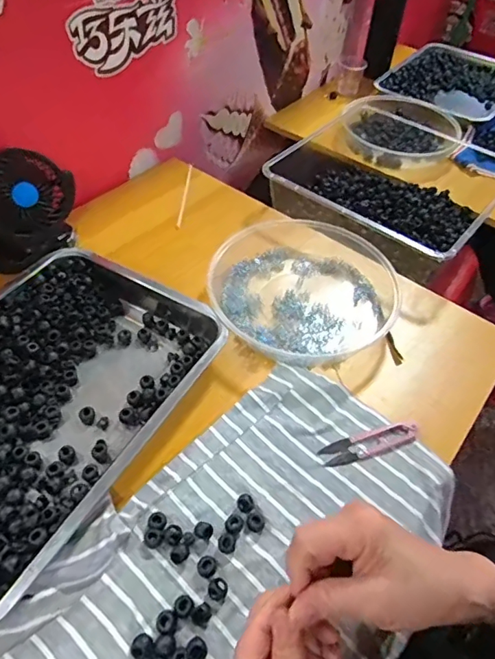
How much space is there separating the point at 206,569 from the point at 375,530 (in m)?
0.16

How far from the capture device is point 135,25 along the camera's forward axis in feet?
2.10

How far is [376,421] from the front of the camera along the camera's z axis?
0.52 metres

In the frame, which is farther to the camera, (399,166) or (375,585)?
(399,166)

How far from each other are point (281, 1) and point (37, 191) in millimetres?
582

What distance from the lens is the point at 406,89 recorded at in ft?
3.41

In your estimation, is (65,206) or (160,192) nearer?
(65,206)

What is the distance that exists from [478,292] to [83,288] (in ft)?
3.49

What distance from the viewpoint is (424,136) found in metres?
0.91

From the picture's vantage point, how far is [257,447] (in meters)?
0.50

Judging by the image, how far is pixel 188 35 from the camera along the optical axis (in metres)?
0.71

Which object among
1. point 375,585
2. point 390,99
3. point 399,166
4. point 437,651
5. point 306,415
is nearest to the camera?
point 375,585

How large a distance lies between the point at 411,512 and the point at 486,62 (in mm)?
1191

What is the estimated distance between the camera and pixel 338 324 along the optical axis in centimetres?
59.4

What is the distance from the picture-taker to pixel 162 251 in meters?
0.69

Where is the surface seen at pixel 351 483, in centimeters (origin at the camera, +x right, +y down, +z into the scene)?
(9.7, 14.2, 47.9)

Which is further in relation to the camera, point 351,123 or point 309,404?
point 351,123

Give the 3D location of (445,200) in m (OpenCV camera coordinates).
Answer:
(0.329, -0.215, 0.804)

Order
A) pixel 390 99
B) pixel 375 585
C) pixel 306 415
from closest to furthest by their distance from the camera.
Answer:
pixel 375 585 → pixel 306 415 → pixel 390 99

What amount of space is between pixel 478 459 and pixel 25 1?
44.88 inches

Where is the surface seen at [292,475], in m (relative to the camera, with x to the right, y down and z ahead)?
(0.043, 0.135, 0.482)

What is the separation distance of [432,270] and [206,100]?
0.47m

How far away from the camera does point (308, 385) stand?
21.03 inches
